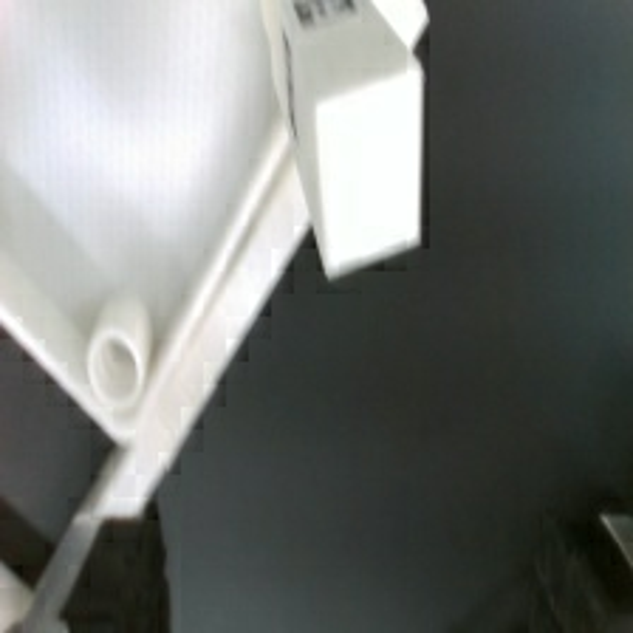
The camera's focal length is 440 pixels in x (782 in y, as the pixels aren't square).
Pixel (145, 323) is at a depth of 287 mm.
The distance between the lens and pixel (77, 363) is 279 mm.
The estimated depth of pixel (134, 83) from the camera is 251 mm.
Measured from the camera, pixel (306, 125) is 131 mm away.
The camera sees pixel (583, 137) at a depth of 291 mm.
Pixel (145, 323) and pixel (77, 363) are 42 mm apart.
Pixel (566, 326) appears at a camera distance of 332 mm.
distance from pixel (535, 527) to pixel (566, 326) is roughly 114 mm
